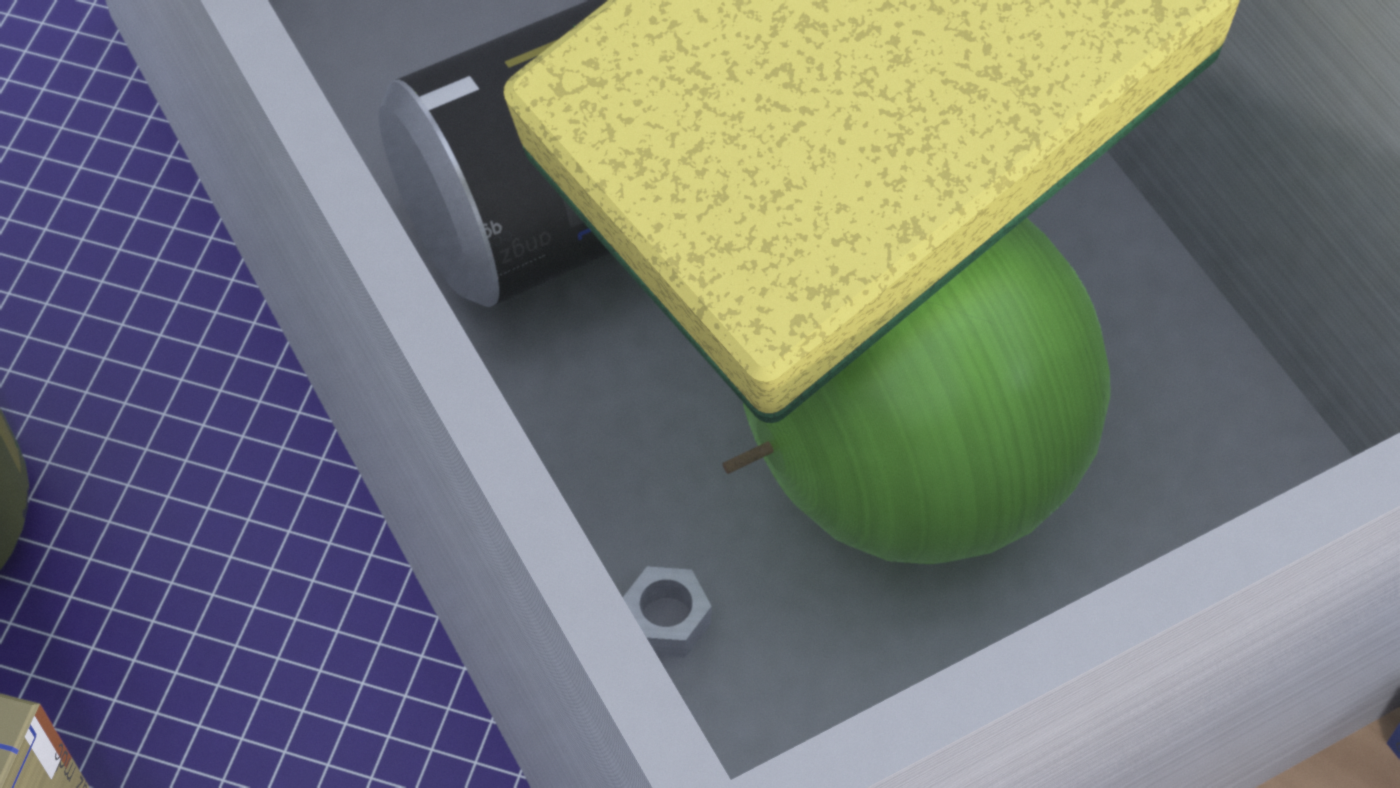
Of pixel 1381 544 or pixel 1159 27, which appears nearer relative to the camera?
pixel 1381 544

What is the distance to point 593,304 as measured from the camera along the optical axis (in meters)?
0.516

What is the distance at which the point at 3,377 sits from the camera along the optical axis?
509 mm

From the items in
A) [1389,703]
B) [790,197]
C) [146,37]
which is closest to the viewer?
[790,197]

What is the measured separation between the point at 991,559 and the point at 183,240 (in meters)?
0.199

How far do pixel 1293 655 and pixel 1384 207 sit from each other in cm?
10.1

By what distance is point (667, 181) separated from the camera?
40.3 cm

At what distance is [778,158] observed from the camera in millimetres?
403

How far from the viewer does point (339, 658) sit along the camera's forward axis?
47.3 centimetres

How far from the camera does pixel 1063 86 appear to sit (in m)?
0.403

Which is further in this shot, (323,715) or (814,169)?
(323,715)

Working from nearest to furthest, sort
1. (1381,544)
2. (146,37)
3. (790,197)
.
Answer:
(1381,544), (790,197), (146,37)

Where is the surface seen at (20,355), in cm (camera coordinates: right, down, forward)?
(-15.2, -0.9, 51.2)

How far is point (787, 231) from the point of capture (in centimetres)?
39.9

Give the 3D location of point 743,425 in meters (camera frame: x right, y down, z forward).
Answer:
(0.009, 0.007, 0.499)

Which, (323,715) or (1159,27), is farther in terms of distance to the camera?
(323,715)

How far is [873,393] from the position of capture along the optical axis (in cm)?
42.6

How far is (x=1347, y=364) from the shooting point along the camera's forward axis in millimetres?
482

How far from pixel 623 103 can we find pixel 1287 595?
143 millimetres

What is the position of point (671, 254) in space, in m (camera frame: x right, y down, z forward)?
(-0.005, -0.024, 0.399)

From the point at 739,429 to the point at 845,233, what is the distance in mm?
108

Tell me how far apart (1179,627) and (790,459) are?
0.115m

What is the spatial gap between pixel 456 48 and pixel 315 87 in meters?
0.159
